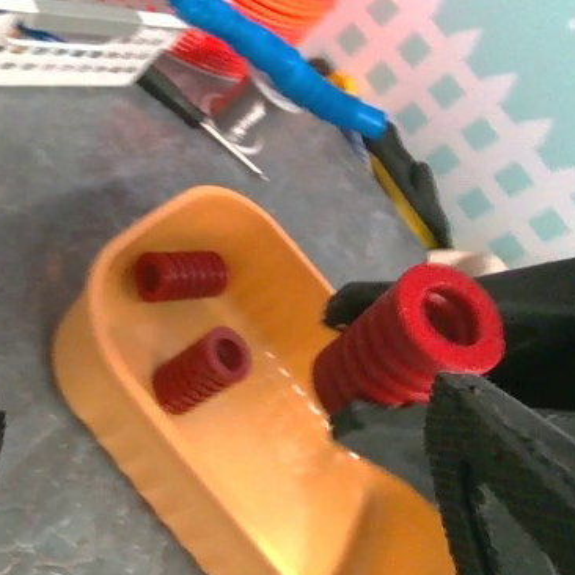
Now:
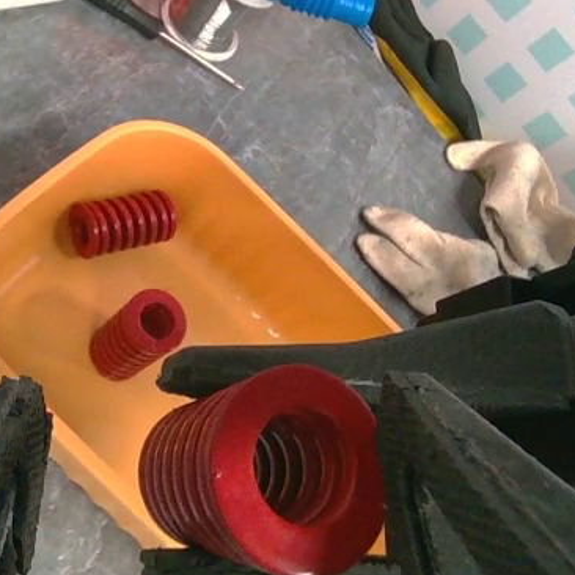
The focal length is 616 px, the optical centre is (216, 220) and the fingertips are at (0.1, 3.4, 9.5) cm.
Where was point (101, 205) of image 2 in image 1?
[171, 256]
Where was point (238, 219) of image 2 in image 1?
[278, 283]
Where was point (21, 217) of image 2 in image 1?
[119, 255]
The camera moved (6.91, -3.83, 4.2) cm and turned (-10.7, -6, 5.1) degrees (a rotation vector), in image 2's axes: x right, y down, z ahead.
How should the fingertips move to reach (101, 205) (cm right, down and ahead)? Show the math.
Same point in image 1: (171, 256)
Lens distortion: small
Corrected for the turn = (171, 256) rotated by (10.7, 6, -5.1) degrees = (234, 142)
Parallax in x = 234 - 101 = 133 px
Pixels from centre = 234 - 216 = 18 px
Depth = (focal length · move right - pixels from centre · move ahead) / parallax = (616 · 6.91 - 18 · 4.2) / 133 = (4256.56 - 75.6) / 133 = 4180.96 / 133 = 31.4 cm
Right of the camera = (x - centre x) · depth / focal length = (101 - 216) · 31.4 / 616 = -5.9 cm
Down from the camera = (y - centre y) · depth / focal length = (205 - 220) · 31.4 / 616 = -0.8 cm
From the fingertips = (right, down, depth) - fingertips = (-5.9, -0.8, 31.4) - (0.1, 3.4, 9.5) = (-6.0, -4.2, 21.9) cm
Between the fingers? no
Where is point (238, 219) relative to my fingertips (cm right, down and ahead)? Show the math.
Same point in image 1: (278, 283)
Lens distortion: small
Corrected for the turn = (278, 283) rotated by (10.7, 6, -5.1) degrees = (344, 159)
Parallax in x = 344 - 238 = 106 px
Pixels from centre = 344 - 216 = 128 px
Depth = (focal length · move right - pixels from centre · move ahead) / parallax = (616 · 6.91 - 128 · 4.2) / 106 = (4256.56 - 537.6) / 106 = 3718.96 / 106 = 35.1 cm
Right of the camera = (x - centre x) · depth / focal length = (238 - 216) · 35.1 / 616 = 1.3 cm
Down from the camera = (y - centre y) · depth / focal length = (219 - 220) · 35.1 / 616 = -0.1 cm
From the fingertips = (right, down, depth) - fingertips = (1.3, -0.1, 35.1) - (0.1, 3.4, 9.5) = (1.2, -3.5, 25.6) cm
Between the fingers? no
